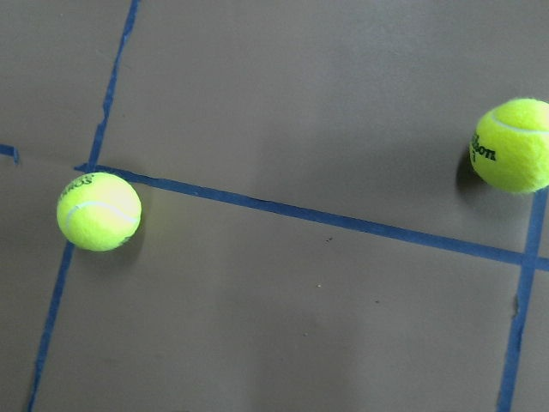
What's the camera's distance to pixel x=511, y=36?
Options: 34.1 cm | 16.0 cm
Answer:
34.1 cm
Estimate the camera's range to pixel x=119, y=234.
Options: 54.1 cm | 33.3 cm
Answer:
33.3 cm
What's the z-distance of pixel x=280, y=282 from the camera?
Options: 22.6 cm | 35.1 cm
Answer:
35.1 cm
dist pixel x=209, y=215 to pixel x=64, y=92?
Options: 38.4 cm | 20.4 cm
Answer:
20.4 cm
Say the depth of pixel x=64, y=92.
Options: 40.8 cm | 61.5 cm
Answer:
40.8 cm
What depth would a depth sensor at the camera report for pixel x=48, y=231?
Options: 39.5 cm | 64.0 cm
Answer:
39.5 cm
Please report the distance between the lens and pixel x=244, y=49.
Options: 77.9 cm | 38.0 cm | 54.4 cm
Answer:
38.0 cm
